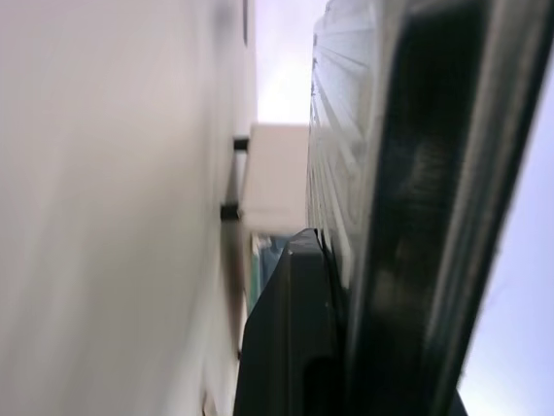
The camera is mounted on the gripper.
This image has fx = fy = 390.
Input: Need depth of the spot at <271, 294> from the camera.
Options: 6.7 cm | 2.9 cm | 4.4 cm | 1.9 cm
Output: 6.7 cm
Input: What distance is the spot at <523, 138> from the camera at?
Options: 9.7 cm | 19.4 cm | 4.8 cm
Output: 4.8 cm
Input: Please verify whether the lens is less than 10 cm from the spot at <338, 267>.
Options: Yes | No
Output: Yes
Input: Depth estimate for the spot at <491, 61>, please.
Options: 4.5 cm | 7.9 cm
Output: 4.5 cm
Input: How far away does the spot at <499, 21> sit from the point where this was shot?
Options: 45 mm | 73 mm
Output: 45 mm
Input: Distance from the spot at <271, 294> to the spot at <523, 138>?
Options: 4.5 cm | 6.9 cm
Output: 4.5 cm
